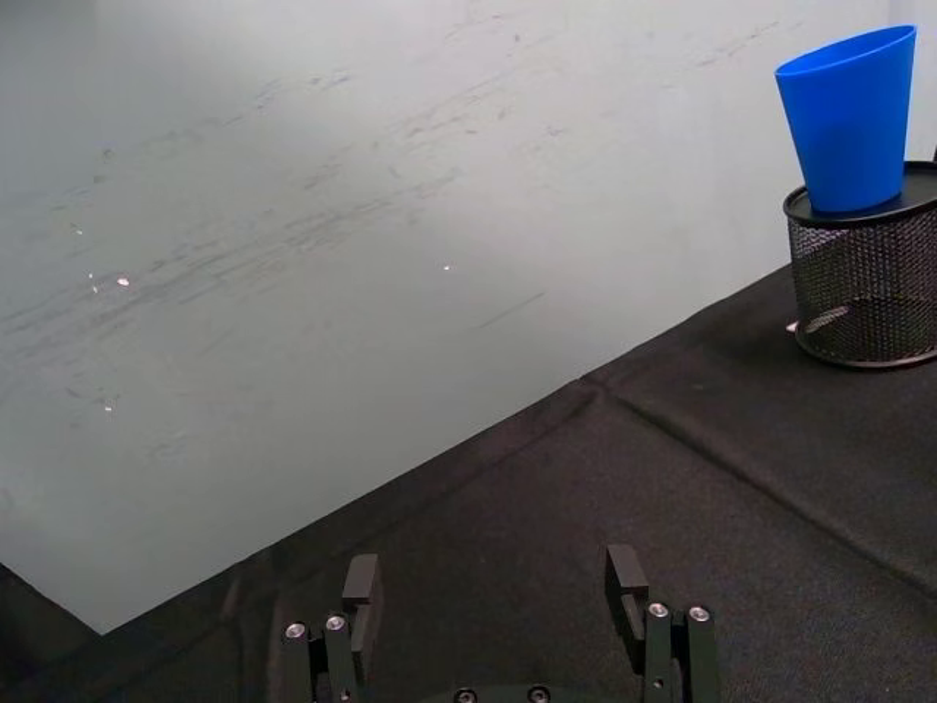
Figure out the length of the blue cup seen at 846,88.
Answer: 9.2 cm
